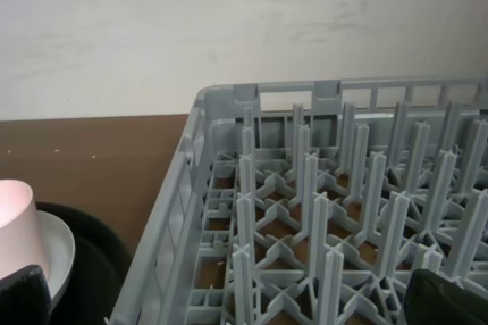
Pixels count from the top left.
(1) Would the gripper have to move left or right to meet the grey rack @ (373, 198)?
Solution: Right
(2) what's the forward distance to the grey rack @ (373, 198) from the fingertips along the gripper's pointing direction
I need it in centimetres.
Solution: Approx. 19.8cm
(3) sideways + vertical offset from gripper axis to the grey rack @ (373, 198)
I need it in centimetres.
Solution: Right by 12.9cm; down by 9.6cm
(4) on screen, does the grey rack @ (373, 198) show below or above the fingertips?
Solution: Above
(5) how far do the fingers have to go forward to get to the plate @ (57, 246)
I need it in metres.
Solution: Approx. 0.202m
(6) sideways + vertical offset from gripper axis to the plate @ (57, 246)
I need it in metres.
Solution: Left by 0.154m; down by 0.151m
